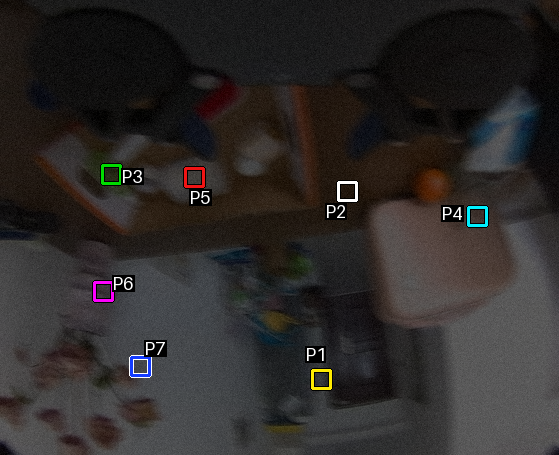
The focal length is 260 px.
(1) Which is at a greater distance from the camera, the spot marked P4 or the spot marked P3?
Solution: The spot marked P4.
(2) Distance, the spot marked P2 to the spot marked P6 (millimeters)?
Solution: 610 millimeters.
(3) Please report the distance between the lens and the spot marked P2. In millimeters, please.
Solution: 458 millimeters.
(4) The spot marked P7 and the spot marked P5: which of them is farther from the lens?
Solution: The spot marked P7.
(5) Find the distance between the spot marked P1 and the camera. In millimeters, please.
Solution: 3811 millimeters.
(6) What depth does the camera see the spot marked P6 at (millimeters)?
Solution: 525 millimeters.
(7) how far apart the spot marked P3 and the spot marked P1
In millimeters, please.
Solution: 4545 millimeters.
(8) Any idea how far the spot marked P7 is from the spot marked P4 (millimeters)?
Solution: 1290 millimeters.
